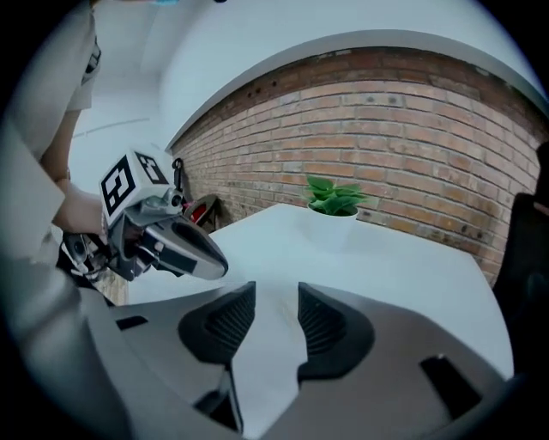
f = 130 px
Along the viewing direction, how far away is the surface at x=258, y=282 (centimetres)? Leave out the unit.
22
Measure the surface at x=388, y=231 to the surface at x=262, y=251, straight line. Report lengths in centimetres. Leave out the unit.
39
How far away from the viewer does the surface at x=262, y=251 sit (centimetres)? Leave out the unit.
30
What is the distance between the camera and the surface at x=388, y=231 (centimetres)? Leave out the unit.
34
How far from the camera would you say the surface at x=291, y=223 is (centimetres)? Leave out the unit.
42
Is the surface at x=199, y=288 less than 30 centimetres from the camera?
yep
